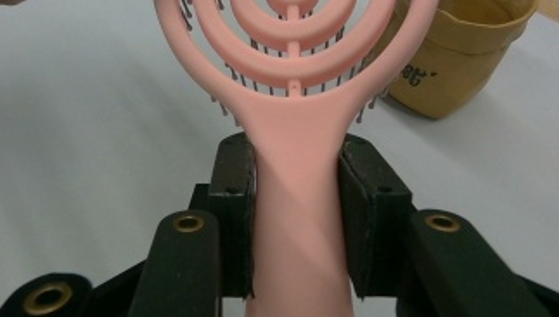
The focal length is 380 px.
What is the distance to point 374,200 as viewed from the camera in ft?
0.210

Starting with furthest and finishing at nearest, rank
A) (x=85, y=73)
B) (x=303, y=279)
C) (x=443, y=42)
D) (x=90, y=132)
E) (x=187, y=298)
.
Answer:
(x=85, y=73)
(x=90, y=132)
(x=443, y=42)
(x=303, y=279)
(x=187, y=298)

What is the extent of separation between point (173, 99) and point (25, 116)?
0.341 ft

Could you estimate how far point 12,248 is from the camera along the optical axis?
0.654 feet

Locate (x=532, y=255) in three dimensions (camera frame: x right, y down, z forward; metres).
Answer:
(0.135, 0.052, 0.210)

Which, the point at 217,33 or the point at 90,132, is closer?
the point at 217,33

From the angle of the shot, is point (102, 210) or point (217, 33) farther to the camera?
point (102, 210)

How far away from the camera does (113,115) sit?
25.6 centimetres

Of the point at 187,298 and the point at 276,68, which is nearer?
the point at 187,298

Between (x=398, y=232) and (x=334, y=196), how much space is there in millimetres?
17

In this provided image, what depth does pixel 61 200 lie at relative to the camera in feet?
0.715

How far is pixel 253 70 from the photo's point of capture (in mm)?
85

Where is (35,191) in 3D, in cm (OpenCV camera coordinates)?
(-14.8, 2.0, 22.0)

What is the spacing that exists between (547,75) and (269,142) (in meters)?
0.302

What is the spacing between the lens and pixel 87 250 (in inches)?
7.93

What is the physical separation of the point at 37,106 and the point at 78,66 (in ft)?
0.150

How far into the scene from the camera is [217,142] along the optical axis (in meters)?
0.246

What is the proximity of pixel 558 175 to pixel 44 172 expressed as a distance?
1.046ft

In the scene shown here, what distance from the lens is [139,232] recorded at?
209mm

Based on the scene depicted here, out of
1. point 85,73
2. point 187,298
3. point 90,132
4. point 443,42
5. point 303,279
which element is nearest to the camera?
point 187,298

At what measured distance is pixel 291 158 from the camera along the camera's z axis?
0.260 ft

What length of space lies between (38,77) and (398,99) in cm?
26.8

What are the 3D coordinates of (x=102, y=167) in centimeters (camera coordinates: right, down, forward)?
(-11.2, 0.5, 23.2)
